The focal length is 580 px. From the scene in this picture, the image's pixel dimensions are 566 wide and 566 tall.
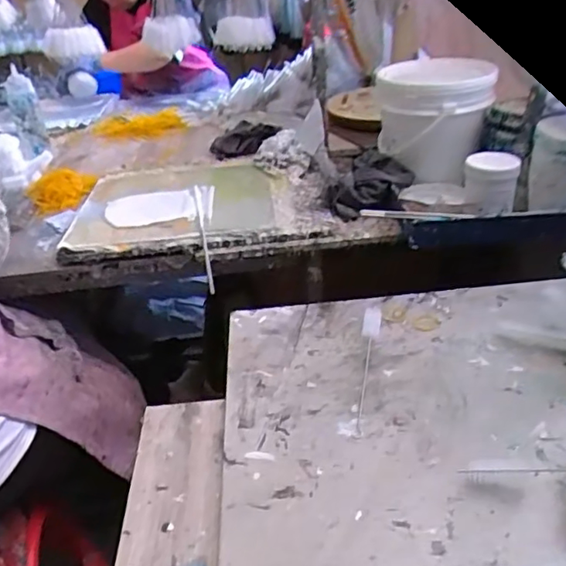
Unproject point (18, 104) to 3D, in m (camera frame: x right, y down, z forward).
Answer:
(-0.605, -0.408, 1.333)

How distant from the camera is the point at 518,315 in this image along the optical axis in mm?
672

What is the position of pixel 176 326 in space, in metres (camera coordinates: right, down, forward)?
(-0.346, 0.142, 1.895)

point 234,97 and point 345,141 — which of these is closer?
point 345,141

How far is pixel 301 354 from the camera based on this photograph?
64.0 centimetres

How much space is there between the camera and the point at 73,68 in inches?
72.35

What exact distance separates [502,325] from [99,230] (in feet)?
2.21

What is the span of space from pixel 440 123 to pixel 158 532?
785 mm

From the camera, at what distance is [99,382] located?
3.070 feet

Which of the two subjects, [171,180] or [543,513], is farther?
[171,180]

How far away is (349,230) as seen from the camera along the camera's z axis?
37.30 inches

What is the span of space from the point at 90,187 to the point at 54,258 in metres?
0.34

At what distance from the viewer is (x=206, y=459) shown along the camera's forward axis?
0.53 meters

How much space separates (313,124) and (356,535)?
826 mm

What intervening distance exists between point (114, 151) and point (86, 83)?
495 millimetres

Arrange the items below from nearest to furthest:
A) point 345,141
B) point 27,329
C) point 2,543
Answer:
point 2,543 → point 27,329 → point 345,141

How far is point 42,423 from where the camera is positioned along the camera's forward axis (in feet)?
2.46

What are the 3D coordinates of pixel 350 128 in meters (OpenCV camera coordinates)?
(0.164, -0.374, 1.409)

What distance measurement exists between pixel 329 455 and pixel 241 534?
10.3cm

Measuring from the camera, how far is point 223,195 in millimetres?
1143

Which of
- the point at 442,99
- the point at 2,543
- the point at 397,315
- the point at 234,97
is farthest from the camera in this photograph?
the point at 234,97

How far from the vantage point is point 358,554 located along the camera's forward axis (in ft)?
1.40

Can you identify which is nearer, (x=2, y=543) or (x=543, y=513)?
(x=543, y=513)
